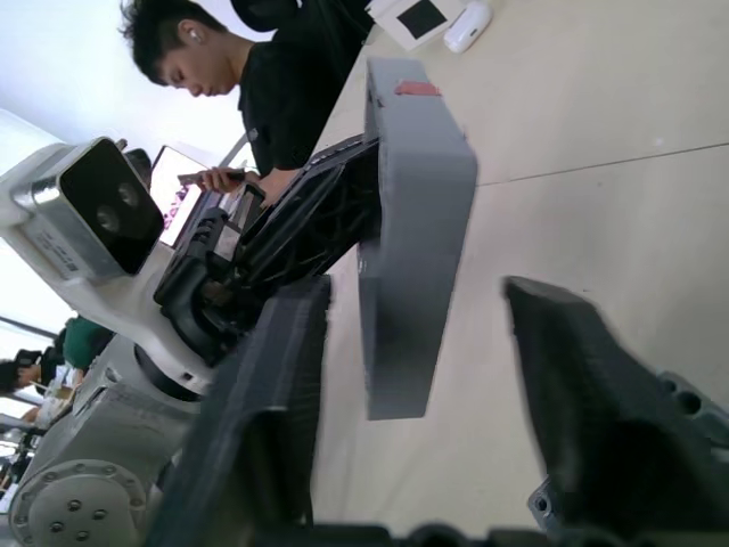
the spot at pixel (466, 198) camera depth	8.2 centimeters
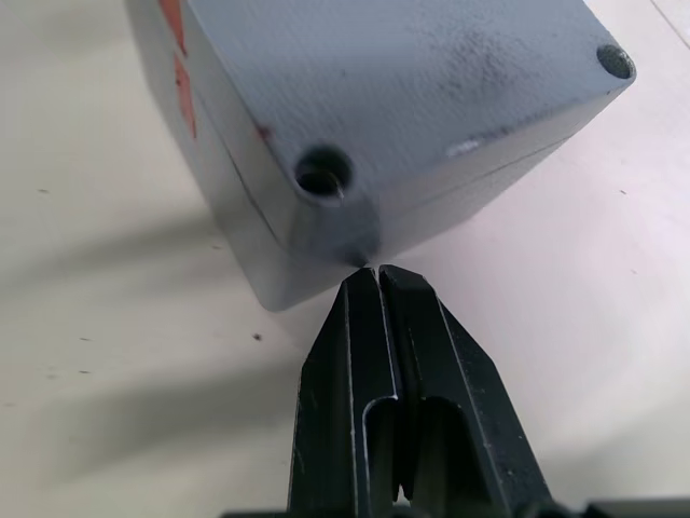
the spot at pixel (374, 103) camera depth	6.2 centimeters
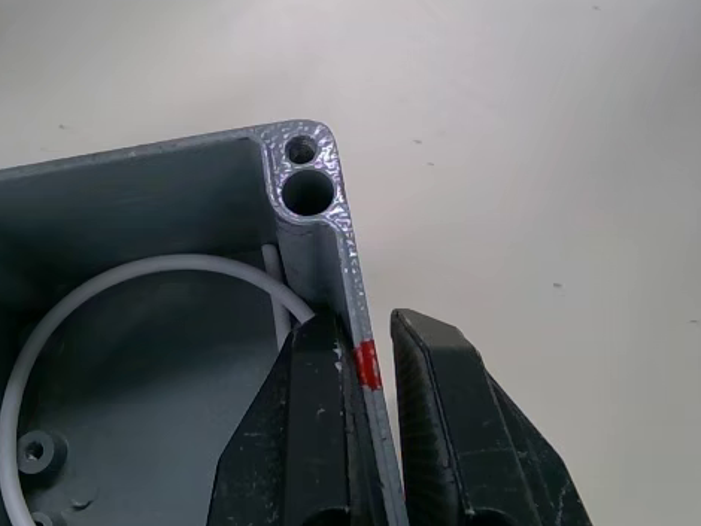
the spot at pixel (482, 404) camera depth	7.1 centimeters
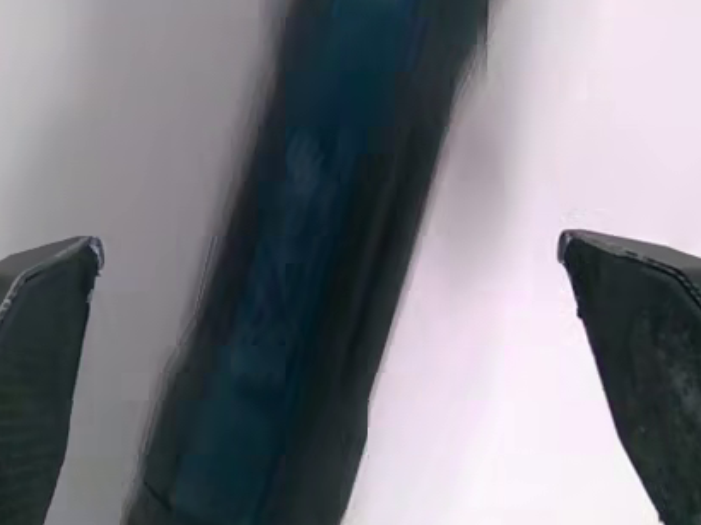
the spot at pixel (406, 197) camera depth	9.9 centimeters
